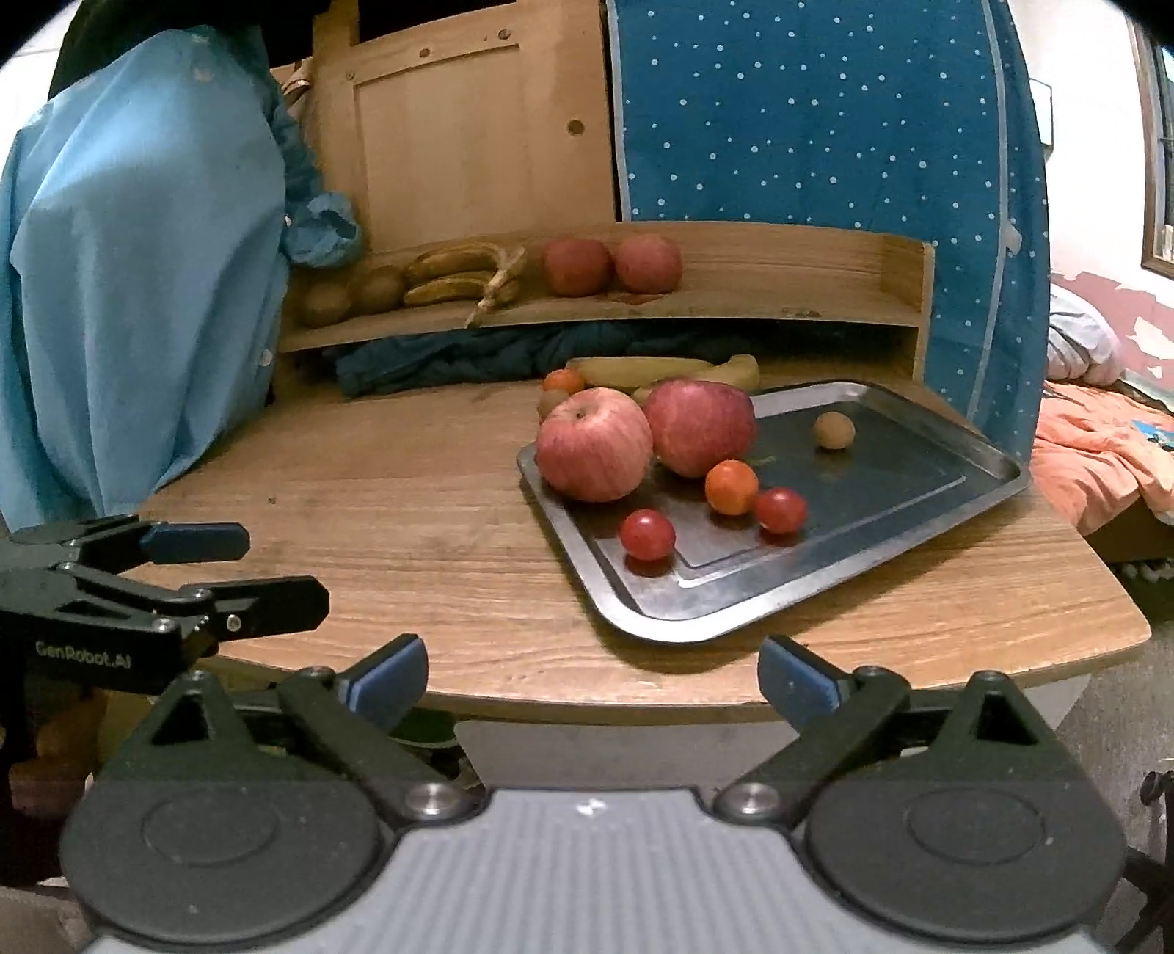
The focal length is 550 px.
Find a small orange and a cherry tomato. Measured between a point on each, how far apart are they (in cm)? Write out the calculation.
Small orange: pixel (731, 485), depth: about 27.4 cm
Cherry tomato: pixel (646, 531), depth: about 24.9 cm
Offset in the image plane: about 5.2 cm
Depth offset = 27.4 - 24.9 = 2.5 cm
Distance = sqrt(offset in the image plane^2 + depth offset^2) = sqrt(5.2^2 + 2.5^2) = 5.8 cm
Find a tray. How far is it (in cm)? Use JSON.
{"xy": [915, 475], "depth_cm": 30.4}
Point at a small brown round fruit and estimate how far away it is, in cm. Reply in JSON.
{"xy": [833, 428], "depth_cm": 33.0}
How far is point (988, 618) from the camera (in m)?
0.195
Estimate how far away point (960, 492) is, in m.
0.280
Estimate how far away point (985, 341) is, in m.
0.473
